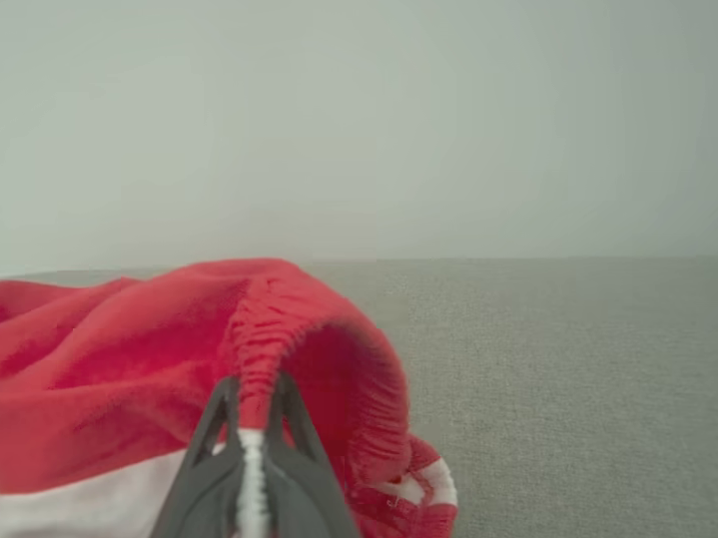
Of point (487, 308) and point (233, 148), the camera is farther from point (233, 148).
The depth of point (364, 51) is 22.8 in.
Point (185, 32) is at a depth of 23.4 in.
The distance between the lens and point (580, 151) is 23.1 in.
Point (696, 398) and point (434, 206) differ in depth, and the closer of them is point (696, 398).
